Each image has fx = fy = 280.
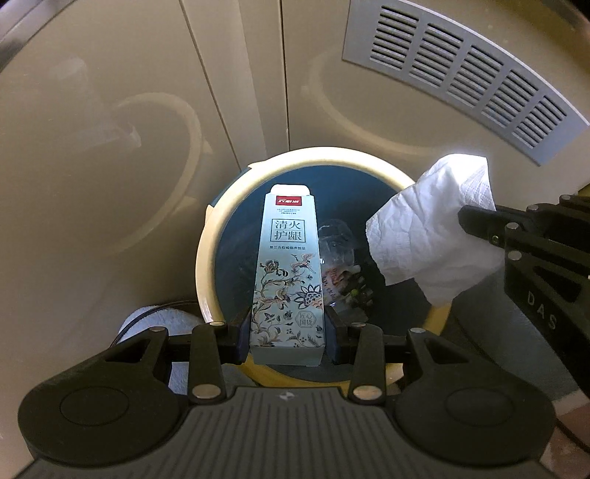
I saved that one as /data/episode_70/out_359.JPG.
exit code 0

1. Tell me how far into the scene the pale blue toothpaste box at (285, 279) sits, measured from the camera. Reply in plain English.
Roughly 6.0 in from the viewpoint.
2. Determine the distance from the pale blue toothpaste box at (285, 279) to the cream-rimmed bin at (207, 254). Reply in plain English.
~6.5 in
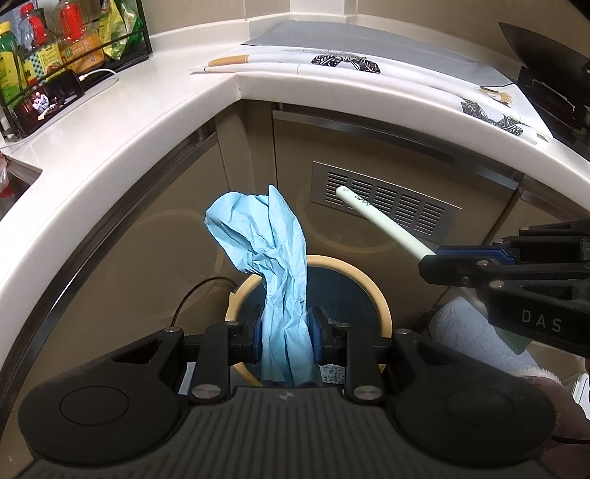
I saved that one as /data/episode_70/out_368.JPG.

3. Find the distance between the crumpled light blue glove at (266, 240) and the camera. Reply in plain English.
Depth: 6.5 in.
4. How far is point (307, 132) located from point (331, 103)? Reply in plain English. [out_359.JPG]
It's about 2.9 in.
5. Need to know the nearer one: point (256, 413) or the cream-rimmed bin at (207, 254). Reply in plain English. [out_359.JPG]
That's point (256, 413).
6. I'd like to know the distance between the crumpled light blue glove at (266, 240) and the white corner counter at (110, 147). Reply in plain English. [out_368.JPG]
Somewhere around 7.3 in.
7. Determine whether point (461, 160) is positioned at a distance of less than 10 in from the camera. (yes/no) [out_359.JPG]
Yes
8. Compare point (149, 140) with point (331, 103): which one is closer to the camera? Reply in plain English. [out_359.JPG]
I'd say point (149, 140).
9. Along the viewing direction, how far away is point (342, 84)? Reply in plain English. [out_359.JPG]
Close to 9.8 in.
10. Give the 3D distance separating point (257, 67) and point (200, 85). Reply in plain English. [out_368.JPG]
The distance is about 3.0 in.
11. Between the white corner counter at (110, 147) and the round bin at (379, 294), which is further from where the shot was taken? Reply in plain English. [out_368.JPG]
Probably the round bin.
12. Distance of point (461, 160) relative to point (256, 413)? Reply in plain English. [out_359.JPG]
Around 7.4 in.
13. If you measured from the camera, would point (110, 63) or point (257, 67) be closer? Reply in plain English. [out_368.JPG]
Point (257, 67) is closer to the camera.
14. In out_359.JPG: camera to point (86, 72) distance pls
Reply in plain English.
Its depth is about 4.1 in.
